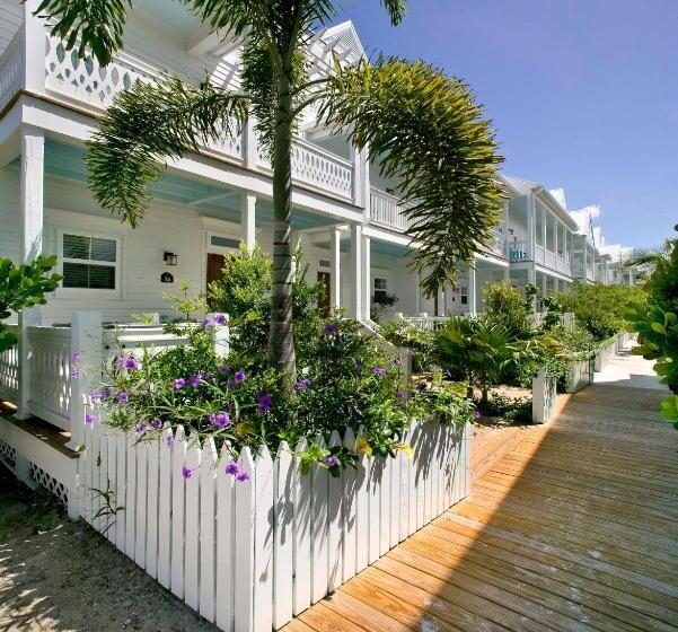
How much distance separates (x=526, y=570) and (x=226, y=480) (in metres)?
2.06

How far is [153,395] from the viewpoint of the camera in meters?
2.67

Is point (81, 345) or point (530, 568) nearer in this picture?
point (530, 568)

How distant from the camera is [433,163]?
2.68m

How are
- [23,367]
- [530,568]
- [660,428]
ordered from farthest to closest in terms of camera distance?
[660,428] → [23,367] → [530,568]

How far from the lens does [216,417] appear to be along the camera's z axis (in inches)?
88.5

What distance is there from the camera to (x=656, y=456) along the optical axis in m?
4.62

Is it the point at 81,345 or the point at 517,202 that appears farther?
the point at 517,202

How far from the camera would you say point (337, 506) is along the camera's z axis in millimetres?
2338

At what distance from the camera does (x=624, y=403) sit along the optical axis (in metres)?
7.32

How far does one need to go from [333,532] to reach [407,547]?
0.81 metres

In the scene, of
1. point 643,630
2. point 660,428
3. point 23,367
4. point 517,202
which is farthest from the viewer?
point 517,202

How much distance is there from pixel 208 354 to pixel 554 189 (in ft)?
113

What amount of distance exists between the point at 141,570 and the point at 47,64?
18.8 feet

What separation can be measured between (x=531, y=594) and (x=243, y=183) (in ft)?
21.7

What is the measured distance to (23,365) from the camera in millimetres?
4316

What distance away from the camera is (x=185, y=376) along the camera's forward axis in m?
2.94

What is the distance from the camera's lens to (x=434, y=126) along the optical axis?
8.64 ft

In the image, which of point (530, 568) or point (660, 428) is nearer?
point (530, 568)

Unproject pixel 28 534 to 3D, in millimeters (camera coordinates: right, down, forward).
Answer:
(-2575, 1812, 3182)

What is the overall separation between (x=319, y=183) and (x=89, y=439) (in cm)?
676

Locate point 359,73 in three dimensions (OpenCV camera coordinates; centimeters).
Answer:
(15, -184, 291)

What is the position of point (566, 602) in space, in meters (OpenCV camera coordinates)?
(1.33, 1.67, 2.24)
